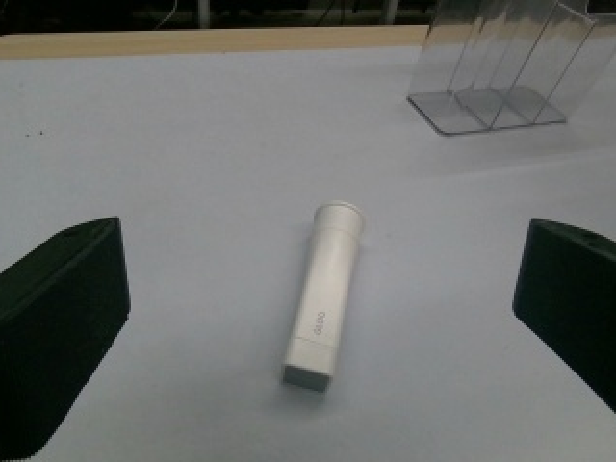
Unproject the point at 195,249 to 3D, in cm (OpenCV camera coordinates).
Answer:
(-5.7, 0.9, 20.8)

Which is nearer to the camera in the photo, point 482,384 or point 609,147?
point 482,384

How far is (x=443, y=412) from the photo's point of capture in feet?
0.557

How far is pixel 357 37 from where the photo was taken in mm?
458

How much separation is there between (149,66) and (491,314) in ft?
0.971

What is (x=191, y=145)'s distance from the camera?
0.262 m

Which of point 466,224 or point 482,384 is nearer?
point 482,384

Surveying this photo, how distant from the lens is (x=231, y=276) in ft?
0.654

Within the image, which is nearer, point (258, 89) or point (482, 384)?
point (482, 384)

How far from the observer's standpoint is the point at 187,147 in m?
0.261

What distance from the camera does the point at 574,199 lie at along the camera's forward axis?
281 mm

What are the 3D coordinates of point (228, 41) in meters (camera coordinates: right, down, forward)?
(-0.080, -0.188, 0.409)

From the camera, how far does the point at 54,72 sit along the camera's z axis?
297 mm

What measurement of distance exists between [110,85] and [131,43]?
0.113 meters

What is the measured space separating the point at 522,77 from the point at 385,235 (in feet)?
0.546

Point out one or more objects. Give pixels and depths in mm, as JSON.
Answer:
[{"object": "white plastic tube", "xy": [324, 289], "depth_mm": 177}]

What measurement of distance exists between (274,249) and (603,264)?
15.6 centimetres

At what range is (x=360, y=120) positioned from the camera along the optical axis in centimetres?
30.9
